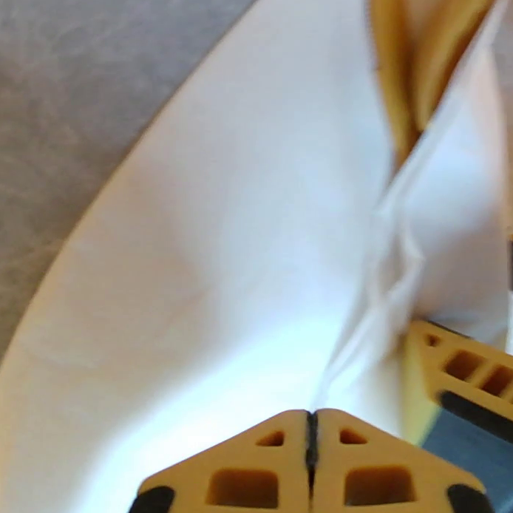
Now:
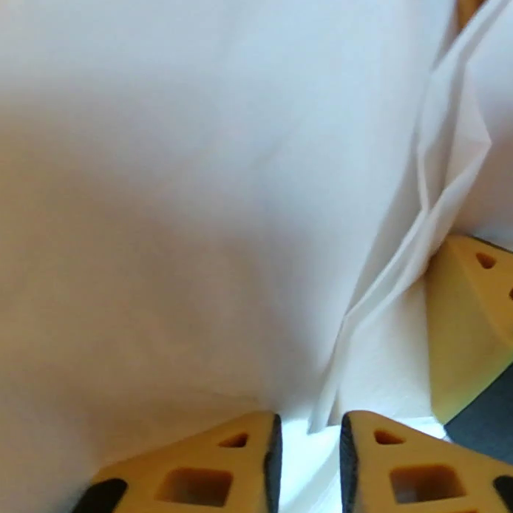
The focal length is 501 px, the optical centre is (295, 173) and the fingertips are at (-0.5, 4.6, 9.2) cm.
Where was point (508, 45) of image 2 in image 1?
[437, 185]
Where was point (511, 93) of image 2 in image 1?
[444, 218]
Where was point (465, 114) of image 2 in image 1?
[404, 238]
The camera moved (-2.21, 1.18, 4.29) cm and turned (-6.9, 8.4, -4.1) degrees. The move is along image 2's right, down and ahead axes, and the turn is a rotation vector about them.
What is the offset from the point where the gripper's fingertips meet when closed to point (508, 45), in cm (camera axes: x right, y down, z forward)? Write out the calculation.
Same point in image 1: (437, 185)
Lens distortion: too large to triangulate
Depth ≈ 8.6 cm
Right of the camera ≈ 4.1 cm
Down from the camera ≈ -2.4 cm
Offset = (right, down, depth) - fingertips = (4.1, -2.4, 8.6) - (-0.5, 4.6, 9.2) = (4.6, -7.0, -0.6) cm
Between the fingers? no
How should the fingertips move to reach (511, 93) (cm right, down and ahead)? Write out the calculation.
Same point in image 1: (444, 218)
Lens distortion: too large to triangulate
Depth ≈ 9.1 cm
Right of the camera ≈ 4.3 cm
Down from the camera ≈ -1.6 cm
Offset = (right, down, depth) - fingertips = (4.3, -1.6, 9.1) - (-0.5, 4.6, 9.2) = (4.8, -6.2, -0.1) cm
Between the fingers? no
